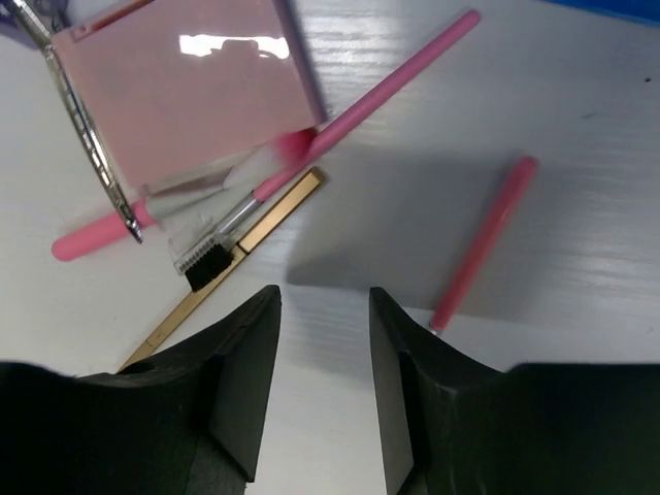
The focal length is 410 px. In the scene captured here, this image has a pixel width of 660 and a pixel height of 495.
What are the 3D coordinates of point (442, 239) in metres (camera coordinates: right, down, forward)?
(0.035, -0.002, 0.136)

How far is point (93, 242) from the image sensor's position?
0.16m

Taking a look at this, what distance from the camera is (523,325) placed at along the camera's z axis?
143 mm

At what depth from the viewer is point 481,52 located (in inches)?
4.37

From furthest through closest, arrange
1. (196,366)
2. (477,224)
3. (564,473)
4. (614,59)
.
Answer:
(477,224) → (614,59) → (196,366) → (564,473)

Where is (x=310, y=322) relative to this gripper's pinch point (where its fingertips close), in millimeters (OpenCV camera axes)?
(-5, 12, 14)

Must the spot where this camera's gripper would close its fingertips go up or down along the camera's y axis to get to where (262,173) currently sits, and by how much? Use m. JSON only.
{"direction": "up", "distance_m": 0.042}

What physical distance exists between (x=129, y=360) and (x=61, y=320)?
0.04 meters

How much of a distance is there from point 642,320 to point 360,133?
11.2 cm

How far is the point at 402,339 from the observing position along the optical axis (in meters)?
0.09

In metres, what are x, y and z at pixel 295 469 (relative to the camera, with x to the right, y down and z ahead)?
(-0.022, 0.115, 0.205)

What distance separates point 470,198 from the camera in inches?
5.06

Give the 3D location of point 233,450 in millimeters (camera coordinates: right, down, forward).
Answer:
(-23, 45, 88)

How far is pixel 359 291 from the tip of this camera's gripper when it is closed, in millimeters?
14

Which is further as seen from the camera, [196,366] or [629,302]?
[629,302]

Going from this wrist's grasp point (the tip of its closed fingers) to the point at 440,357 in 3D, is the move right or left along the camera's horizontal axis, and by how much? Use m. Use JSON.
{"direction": "right", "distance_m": 0.027}

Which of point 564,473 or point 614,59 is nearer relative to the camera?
point 564,473

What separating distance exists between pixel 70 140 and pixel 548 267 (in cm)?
17.7

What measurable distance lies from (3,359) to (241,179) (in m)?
0.19

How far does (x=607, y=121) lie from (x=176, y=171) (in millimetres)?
132

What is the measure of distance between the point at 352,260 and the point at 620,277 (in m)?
0.09

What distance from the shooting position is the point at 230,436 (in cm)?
8.5

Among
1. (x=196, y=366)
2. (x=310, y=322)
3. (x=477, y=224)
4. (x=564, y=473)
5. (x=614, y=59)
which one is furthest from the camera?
(x=310, y=322)

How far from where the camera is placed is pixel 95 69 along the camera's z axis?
5.01 inches

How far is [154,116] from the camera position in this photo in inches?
5.10

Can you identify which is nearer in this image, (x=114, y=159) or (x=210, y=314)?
(x=114, y=159)

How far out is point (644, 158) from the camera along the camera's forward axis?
0.371 ft
